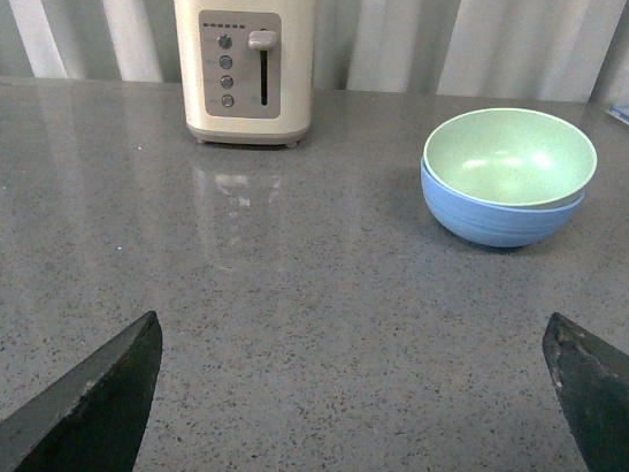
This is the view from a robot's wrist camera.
Query: Find a blue bowl and give the pixel. Not visible? Then just say "n/a".
Result: 498,218
Query: Find a green bowl and give the pixel. Not visible? Then just say "n/a".
Result: 509,155
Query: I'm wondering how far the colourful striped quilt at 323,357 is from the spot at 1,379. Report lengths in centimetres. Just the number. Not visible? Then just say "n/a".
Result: n/a
